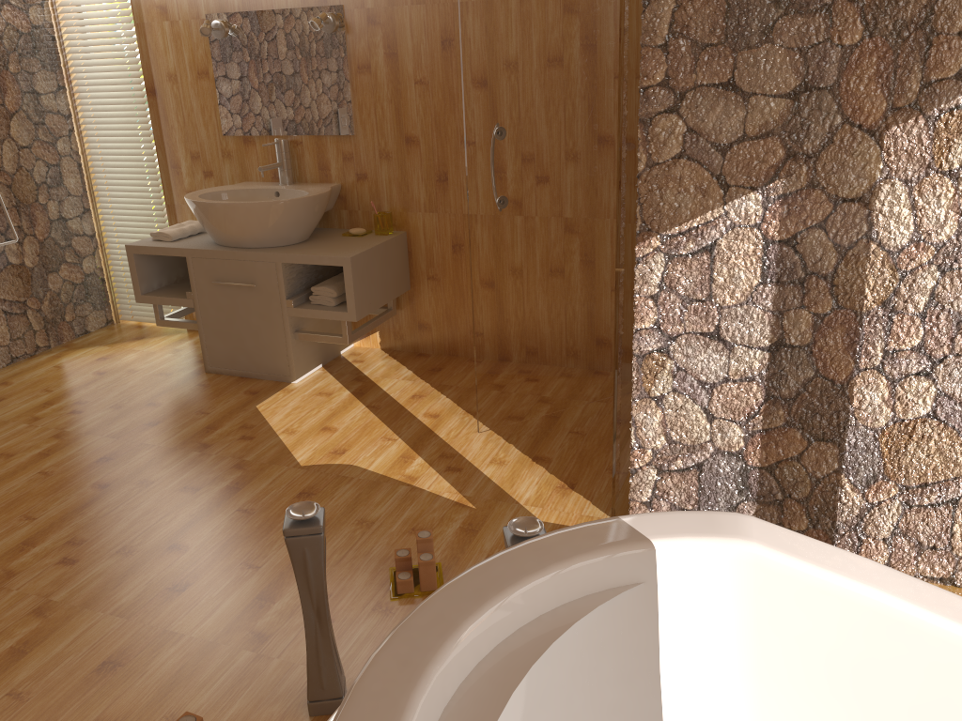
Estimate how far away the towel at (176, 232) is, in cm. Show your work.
Opposite edges: (152, 239), (201, 224)
Physical size ≈ 23.1 cm
Size in the image = √((201 − 152)² + (239 − 224)²) = 51 px
Focal length ≈ 830 px
Distance from the camera = focal length × physical size / size in the image = 830 × 23.1 / 51 = 375.9 cm
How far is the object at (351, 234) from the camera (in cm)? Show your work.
Opposite edges: (341, 235), (372, 231)
Physical size ≈ 13.5 cm
Size in the image = √((372 − 341)² + (235 − 231)²) = 31 px
Distance from the camera = focal length × physical size / size in the image = 830 × 13.5 / 31 = 361.5 cm
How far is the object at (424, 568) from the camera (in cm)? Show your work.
Opposite edges: (420, 530), (419, 596)
Physical size ≈ 17.3 cm
Size in the image = √((420 − 419)² + (596 − 530)²) = 66 px
Distance from the camera = focal length × physical size / size in the image = 830 × 17.3 / 66 = 217.6 cm
